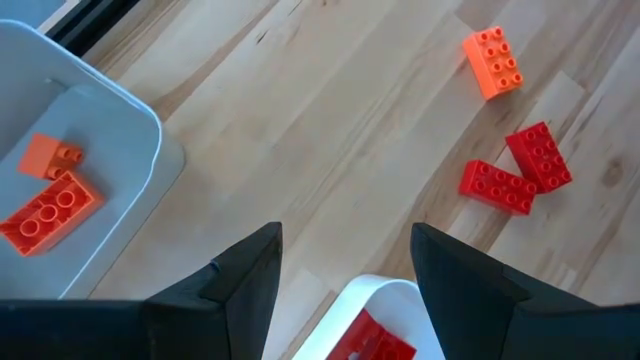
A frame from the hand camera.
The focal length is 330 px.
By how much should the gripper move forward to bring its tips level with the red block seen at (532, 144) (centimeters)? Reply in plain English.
The red block seen at (532, 144): 20.7cm.
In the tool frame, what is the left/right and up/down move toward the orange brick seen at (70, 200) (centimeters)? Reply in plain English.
The in-plane displacement from the gripper axis to the orange brick seen at (70, 200) amounts to 21.2cm left and 4.5cm down.
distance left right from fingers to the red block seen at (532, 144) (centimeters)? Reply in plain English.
Estimate: 19.1cm right.
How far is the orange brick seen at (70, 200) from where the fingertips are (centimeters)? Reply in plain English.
It measures 25.7cm.
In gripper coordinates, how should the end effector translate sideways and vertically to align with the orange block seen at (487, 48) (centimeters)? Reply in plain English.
It's 14.9cm right and 7.2cm up in the gripper's frame.
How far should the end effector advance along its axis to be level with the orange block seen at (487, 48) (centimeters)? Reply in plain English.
It's 24.2cm.
